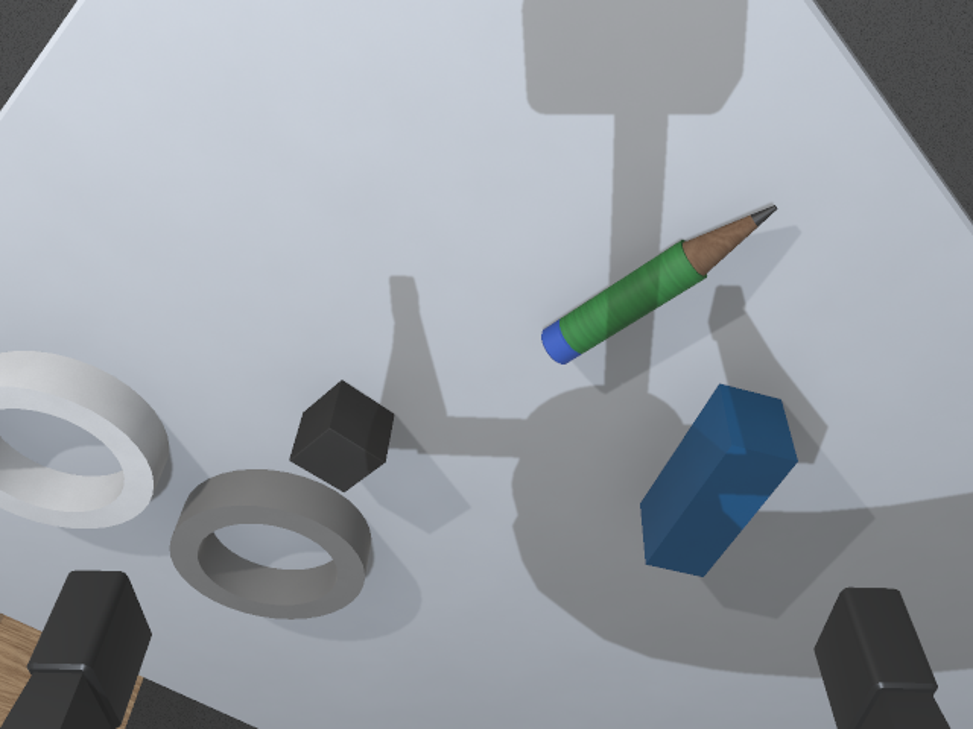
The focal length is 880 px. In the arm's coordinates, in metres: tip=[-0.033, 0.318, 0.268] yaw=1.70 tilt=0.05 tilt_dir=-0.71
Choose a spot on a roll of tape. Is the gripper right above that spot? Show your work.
Roll of tape: pixel (95, 412)
Where the gripper would land: (522, 23)
Offset right in the picture ~ -0.187 m
Offset up in the picture ~ -0.176 m
Picture right, in the arm's axes = (cos(yaw), sin(yaw)) = (cos(1.70), sin(1.70)) = (-0.129, 0.992)
Picture up, in the arm's axes = (-sin(yaw), cos(yaw)) = (-0.992, -0.129)
Move = offset right * picture right + offset up * picture up = -0.187 * (-0.129, 0.992) + (-0.176) * (-0.992, -0.129) = (0.199, -0.163) m
Goal = tip + move = (-0.033, 0.318) + (0.199, -0.163) = (0.166, 0.155) m
Length of the move = sqrt(0.199**2 + (-0.163)**2) = 0.257 m
Lined up (within 0.02 m)? 0.257 >= 0.02, so no
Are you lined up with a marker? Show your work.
Marker: pixel (645, 289)
Where the gripper would land: (522, 23)
Offset right in the picture ~ 0.053 m
Offset up in the picture ~ -0.097 m
Picture right, in the arm's axes = (cos(yaw), sin(yaw)) = (cos(1.70), sin(1.70)) = (-0.129, 0.992)
Picture up, in the arm's axes = (-sin(yaw), cos(yaw)) = (-0.992, -0.129)
Move = offset right * picture right + offset up * picture up = 0.053 * (-0.129, 0.992) + (-0.097) * (-0.992, -0.129) = (0.089, 0.065) m
Goal = tip + move = (-0.033, 0.318) + (0.089, 0.065) = (0.056, 0.383) m
Length of the move = sqrt(0.089**2 + 0.065**2) = 0.110 m
Lined up (within 0.02 m)? 0.110 >= 0.02, so no
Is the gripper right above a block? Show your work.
Block: pixel (342, 436)
Where the gripper would land: (522, 23)
Offset right in the picture ~ -0.071 m
Offset up in the picture ~ -0.175 m
Picture right, in the arm's axes = (cos(yaw), sin(yaw)) = (cos(1.70), sin(1.70)) = (-0.129, 0.992)
Picture up, in the arm's axes = (-sin(yaw), cos(yaw)) = (-0.992, -0.129)
Move = offset right * picture right + offset up * picture up = -0.071 * (-0.129, 0.992) + (-0.175) * (-0.992, -0.129) = (0.183, -0.048) m
Goal = tip + move = (-0.033, 0.318) + (0.183, -0.048) = (0.150, 0.270) m
Length of the move = sqrt(0.183**2 + (-0.048)**2) = 0.189 m
Lined up (within 0.02 m)? 0.189 >= 0.02, so no
